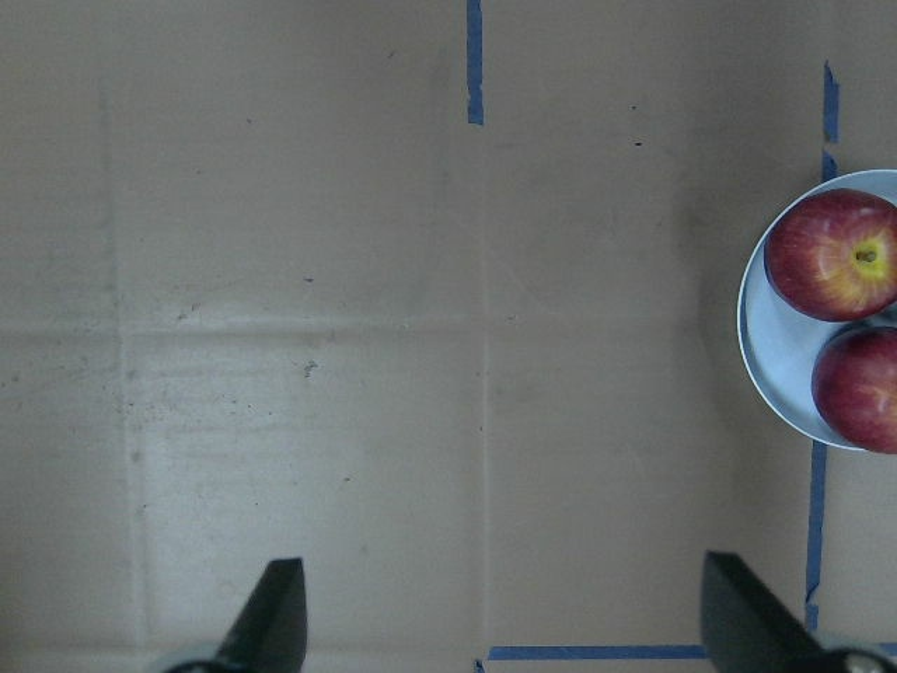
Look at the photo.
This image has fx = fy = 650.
Q1. Please determine the vector pointing from the gripper's fingertips to the apple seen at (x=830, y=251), with components in m along the camera axes (x forward, y left, z up).
A1. 0.202, -0.200, 0.106

